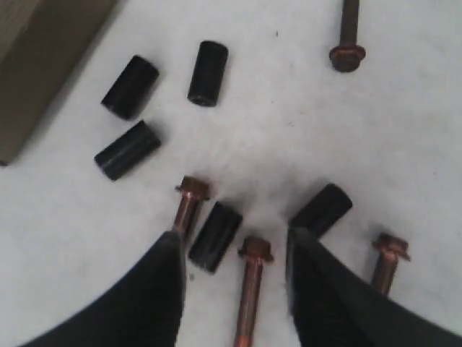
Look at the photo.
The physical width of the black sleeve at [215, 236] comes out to 1.7 cm.
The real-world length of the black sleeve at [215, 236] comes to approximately 3.5 cm.
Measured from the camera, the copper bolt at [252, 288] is 19.0 cm away.
